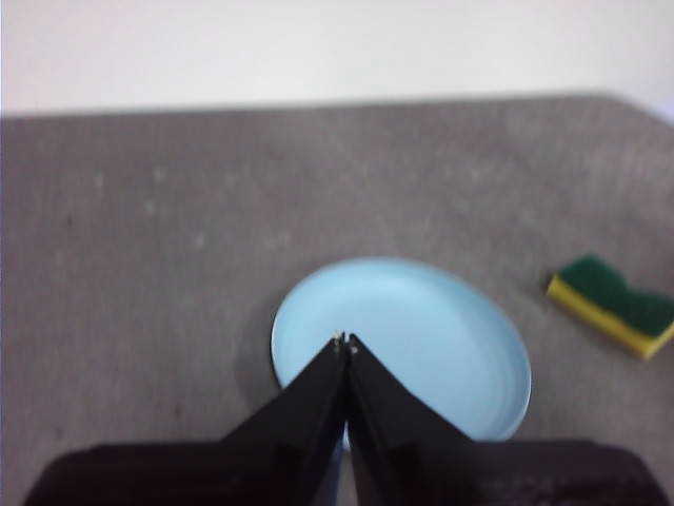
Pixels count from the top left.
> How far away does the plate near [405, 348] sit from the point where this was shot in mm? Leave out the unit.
402
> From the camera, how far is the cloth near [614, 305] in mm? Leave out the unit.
450
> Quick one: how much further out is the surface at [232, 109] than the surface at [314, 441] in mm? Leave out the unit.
674
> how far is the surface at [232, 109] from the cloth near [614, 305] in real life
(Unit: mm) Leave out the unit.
595
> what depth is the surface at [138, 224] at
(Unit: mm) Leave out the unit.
497
